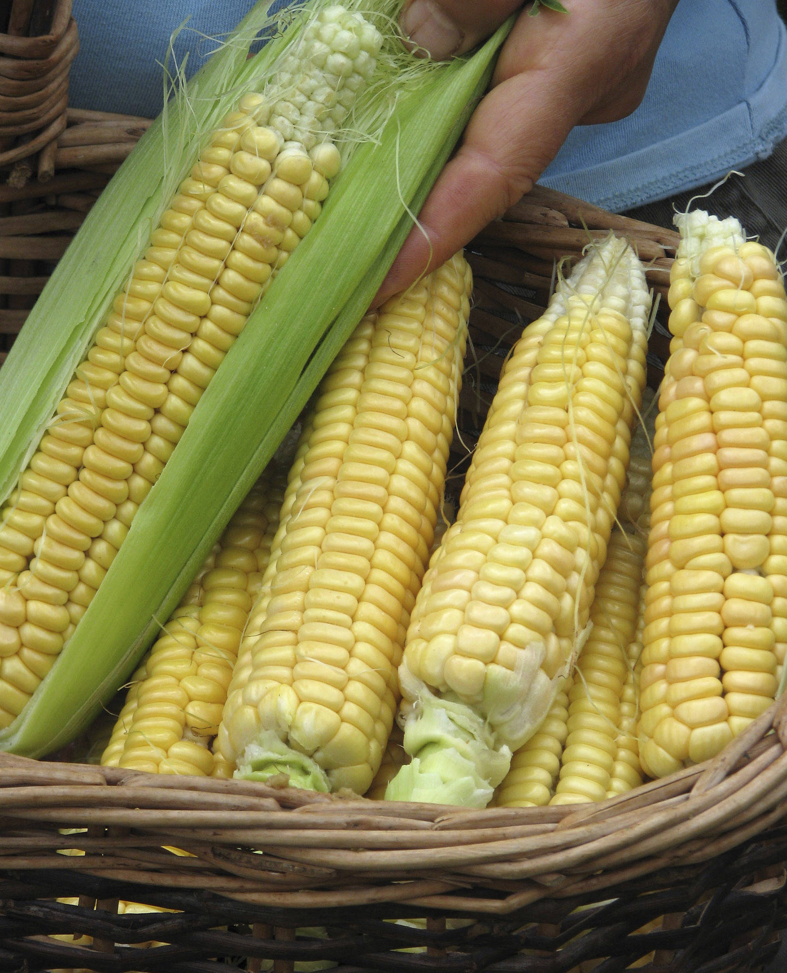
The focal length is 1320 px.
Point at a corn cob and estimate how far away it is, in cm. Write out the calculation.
Position in the image: (527, 537)
Endpoints: (441, 801), (620, 241)
Size in pixels = √((620 − 441)² + (801 − 241)²) = 588 px
Actual size ≈ 18.0 cm
Distance from the camera = focal length × actual size ÷ size in pixels = 1320 × 18.0 ÷ 588 = 40.4 cm
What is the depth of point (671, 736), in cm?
37.8
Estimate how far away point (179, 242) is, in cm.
44.6
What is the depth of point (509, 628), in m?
0.384
